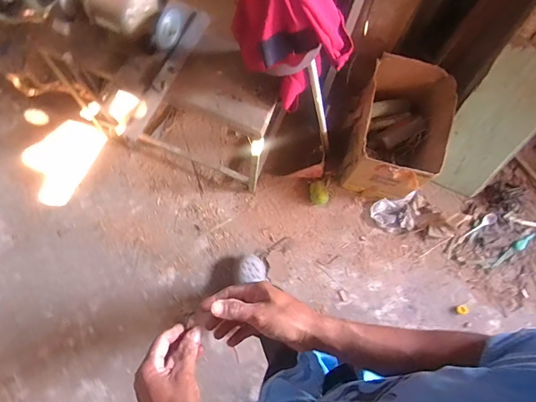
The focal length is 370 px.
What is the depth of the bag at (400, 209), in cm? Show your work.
Edges: (369, 218), (426, 204)
Physical size ≈ 23.7 cm
Size in pixels = √((426 - 369)² + (218 - 204)²) = 59 px
Depth = focal length · physical size / size in pixels = 370 · 23.7 / 59 = 148.6 cm
